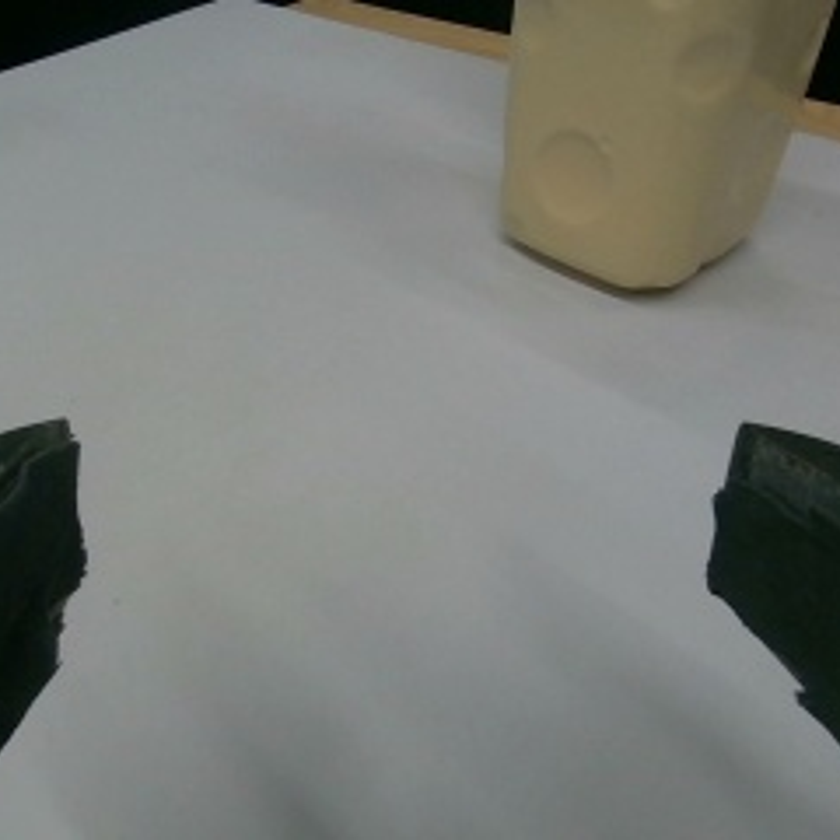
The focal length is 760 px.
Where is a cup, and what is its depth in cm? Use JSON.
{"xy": [652, 141], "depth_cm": 23.9}
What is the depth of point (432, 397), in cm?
25.2
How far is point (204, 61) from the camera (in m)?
0.516
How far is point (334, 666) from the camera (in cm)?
18.4
